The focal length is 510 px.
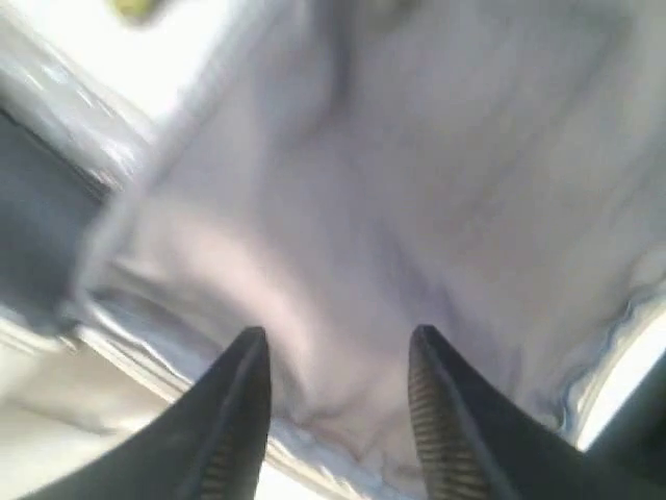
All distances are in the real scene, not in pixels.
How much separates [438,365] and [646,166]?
0.641 feet

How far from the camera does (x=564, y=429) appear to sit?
26.8 centimetres

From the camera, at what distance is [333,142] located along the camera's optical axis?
0.217 m

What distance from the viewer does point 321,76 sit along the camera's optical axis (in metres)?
0.210

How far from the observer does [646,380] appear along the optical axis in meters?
0.265

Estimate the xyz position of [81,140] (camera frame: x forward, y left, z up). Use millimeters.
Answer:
(251, 121, 42)

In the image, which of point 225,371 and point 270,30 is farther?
point 270,30

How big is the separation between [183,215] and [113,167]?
6.4 centimetres

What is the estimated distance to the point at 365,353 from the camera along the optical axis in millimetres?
233

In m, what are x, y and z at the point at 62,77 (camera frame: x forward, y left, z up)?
(0.251, 0.130, 0.072)

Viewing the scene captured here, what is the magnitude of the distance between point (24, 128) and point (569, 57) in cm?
25.8

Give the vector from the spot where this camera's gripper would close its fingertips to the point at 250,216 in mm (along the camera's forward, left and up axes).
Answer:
(94, 36, 36)

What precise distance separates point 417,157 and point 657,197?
0.381 feet

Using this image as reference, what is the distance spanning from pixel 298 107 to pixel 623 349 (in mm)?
204

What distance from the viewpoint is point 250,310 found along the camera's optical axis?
216mm

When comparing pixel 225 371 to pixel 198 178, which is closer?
pixel 225 371

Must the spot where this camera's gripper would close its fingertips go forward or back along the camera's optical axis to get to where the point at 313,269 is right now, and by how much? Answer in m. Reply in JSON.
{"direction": "forward", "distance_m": 0.103}

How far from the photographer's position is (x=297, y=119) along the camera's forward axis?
21.2 centimetres

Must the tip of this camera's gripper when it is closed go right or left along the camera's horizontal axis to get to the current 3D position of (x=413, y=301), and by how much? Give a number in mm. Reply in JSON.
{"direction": "right", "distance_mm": 37}

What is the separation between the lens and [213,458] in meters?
0.070

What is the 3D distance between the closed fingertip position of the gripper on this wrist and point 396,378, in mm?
128

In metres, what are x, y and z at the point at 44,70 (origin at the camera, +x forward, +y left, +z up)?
(0.251, 0.139, 0.076)

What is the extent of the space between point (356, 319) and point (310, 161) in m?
0.073

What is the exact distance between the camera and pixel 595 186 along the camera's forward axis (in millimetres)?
239

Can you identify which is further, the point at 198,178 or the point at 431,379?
the point at 198,178
